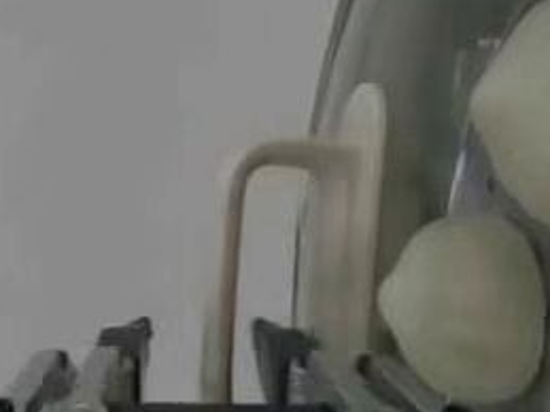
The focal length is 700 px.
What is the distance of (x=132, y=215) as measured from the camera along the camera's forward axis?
0.516 meters

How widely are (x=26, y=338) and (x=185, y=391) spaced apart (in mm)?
124

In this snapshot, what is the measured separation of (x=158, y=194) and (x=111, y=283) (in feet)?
0.245

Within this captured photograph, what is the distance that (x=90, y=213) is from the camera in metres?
0.510

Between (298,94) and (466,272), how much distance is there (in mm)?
279

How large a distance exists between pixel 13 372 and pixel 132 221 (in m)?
0.140

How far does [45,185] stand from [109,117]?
70 millimetres

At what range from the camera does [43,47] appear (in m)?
0.506

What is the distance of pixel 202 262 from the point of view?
52.7cm

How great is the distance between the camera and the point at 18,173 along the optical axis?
0.500 meters

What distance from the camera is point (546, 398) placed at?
30.3cm

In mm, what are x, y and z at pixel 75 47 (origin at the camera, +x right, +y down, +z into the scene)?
(-151, -119, 510)

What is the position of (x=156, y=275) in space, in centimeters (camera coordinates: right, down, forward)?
(-9.0, 5.1, 51.8)

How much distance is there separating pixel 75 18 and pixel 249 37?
0.440 ft

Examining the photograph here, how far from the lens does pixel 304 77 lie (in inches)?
21.52

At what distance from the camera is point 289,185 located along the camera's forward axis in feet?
1.803

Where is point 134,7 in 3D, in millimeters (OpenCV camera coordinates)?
(-108, -151, 520)

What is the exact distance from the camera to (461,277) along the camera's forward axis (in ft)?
0.977
